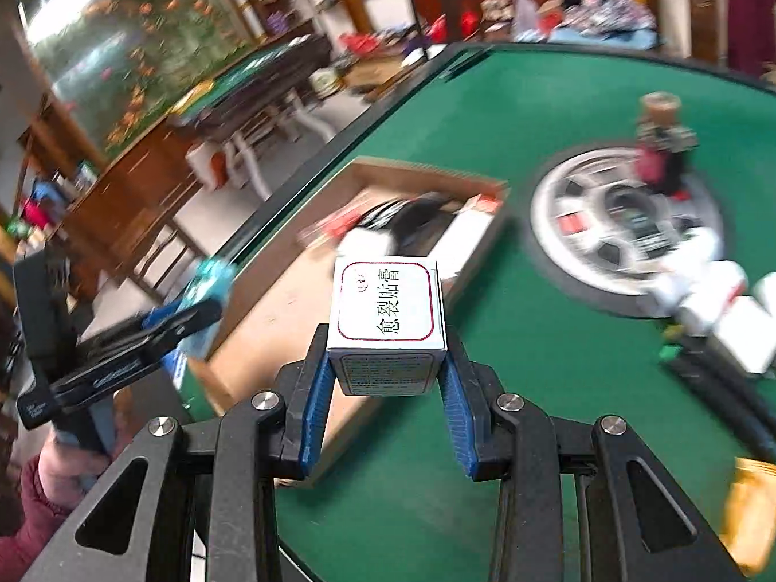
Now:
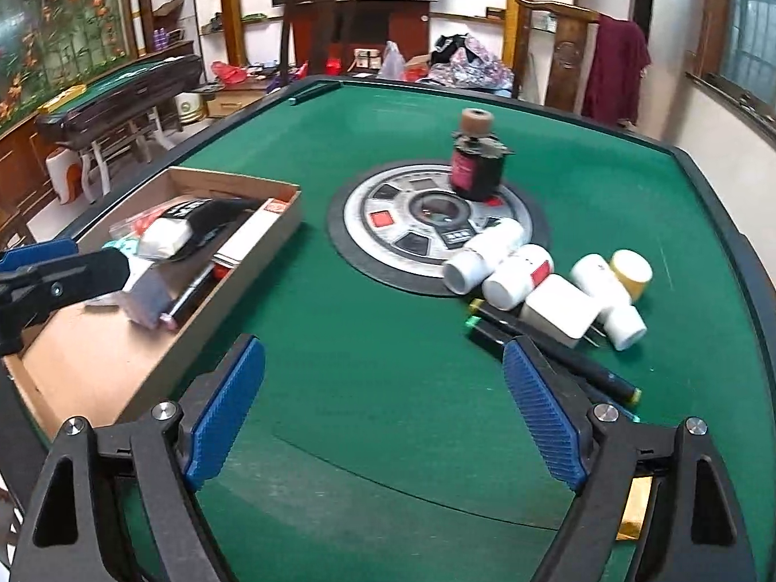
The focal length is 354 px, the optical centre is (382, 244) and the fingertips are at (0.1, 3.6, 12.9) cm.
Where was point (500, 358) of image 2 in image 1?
[690, 391]
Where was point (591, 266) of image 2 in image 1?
[775, 285]
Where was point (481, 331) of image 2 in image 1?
[676, 363]
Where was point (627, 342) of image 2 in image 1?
out of view
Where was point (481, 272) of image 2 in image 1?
[678, 293]
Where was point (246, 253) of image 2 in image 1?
[463, 264]
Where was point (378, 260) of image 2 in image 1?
[570, 274]
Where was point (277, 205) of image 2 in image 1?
[485, 204]
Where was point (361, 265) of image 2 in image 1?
[554, 280]
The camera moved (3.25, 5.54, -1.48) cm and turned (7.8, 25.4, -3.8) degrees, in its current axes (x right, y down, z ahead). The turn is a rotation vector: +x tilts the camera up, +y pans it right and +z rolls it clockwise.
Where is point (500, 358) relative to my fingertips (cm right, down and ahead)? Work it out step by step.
In image 1: (690, 391)
Lens distortion: too large to triangulate
Depth by eye ≈ 22.7 cm
Right of the camera ≈ 8.1 cm
Down from the camera ≈ 7.9 cm
Offset = (right, down, depth) − fingertips = (8.1, 7.9, 22.7) − (0.1, 3.6, 12.9) = (8.0, 4.3, 9.8) cm
Between the fingers? no
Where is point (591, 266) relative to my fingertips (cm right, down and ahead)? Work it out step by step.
In image 1: (775, 285)
Lens distortion: too large to triangulate
Depth by eye ≈ 25.2 cm
Right of the camera ≈ 17.0 cm
Down from the camera ≈ 1.8 cm
Offset = (right, down, depth) − fingertips = (17.0, 1.8, 25.2) − (0.1, 3.6, 12.9) = (16.9, -1.8, 12.3) cm
Between the fingers? no
